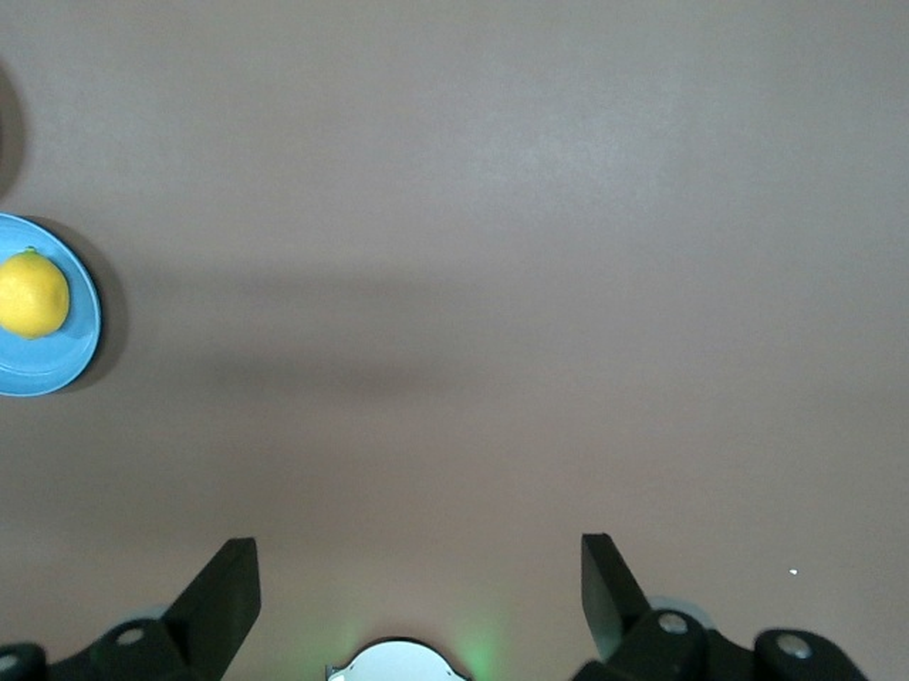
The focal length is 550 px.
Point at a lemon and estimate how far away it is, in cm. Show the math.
Location: (31, 295)
Edges: (35, 251), (35, 338)
Size in pixels = 338 - 251 = 87 px
True size: about 8.8 cm
Distance = focal length * true size / size in pixels = 550 * 8.8 / 87 = 55.6 cm
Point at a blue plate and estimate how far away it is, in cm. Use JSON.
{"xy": [49, 371], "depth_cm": 60.5}
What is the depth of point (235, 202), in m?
0.567
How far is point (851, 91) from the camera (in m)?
0.530
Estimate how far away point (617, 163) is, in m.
0.551
